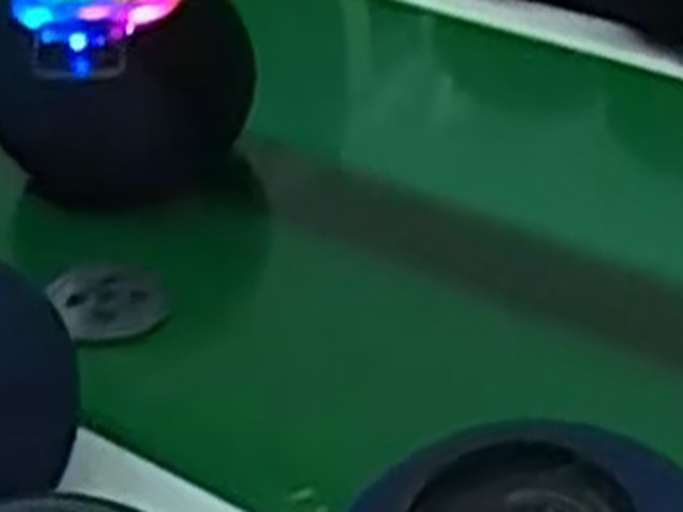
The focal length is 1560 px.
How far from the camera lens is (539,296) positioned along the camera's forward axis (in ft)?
2.328

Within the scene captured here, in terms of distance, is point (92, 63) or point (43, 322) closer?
point (43, 322)

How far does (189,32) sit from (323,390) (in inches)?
7.10

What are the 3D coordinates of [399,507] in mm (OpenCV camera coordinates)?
(17, 72, 444)

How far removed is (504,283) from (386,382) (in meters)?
0.075

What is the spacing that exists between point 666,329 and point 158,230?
285 mm

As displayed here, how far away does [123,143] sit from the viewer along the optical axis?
791 mm

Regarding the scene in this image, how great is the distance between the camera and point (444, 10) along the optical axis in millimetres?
987

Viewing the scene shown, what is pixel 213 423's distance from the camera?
29.74 inches

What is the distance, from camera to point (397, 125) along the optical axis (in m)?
1.267

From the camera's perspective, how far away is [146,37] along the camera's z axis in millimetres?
737

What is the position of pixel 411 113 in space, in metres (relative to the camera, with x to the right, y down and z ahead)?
(0.057, -0.115, 1.258)

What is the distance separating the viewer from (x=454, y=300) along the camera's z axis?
2.407 ft

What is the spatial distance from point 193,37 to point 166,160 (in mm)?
102

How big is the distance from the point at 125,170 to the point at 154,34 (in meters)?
0.100

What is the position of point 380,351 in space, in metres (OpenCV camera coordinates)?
(0.019, 0.045, 0.740)

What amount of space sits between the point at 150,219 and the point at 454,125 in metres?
0.458

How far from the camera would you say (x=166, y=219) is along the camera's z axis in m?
0.824

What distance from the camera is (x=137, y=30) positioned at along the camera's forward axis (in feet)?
2.429

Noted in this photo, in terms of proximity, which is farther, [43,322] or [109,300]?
[109,300]
